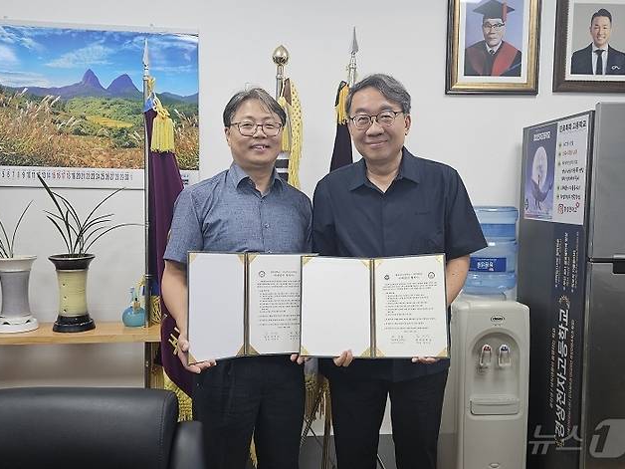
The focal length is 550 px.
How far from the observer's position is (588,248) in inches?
80.3

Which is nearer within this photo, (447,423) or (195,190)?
(195,190)

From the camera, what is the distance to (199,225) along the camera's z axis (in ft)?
5.51

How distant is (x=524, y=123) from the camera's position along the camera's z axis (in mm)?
2727

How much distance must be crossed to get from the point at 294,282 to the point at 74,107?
5.04ft

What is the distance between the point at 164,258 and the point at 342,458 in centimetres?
87

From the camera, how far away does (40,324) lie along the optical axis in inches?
100

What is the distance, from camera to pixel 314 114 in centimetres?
265

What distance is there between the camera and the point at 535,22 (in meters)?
2.66

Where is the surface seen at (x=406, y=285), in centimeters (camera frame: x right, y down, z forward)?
(28, 15, 165)

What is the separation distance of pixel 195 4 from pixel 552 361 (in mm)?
2239

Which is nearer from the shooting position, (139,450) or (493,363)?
(139,450)

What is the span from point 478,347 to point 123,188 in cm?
174

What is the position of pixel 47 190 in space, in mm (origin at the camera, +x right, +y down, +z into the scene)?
(-1172, -194, 2446)

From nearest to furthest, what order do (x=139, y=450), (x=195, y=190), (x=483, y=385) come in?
(x=139, y=450) < (x=195, y=190) < (x=483, y=385)

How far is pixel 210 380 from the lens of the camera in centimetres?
166

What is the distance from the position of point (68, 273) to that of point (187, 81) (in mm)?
1016

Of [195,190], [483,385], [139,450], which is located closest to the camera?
[139,450]

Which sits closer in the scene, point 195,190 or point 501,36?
point 195,190

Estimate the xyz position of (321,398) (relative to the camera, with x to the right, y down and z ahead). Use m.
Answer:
(0.04, 0.70, 2.36)

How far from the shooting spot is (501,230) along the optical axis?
2.64m

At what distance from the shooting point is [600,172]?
2.00 m

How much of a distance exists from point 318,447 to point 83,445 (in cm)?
167
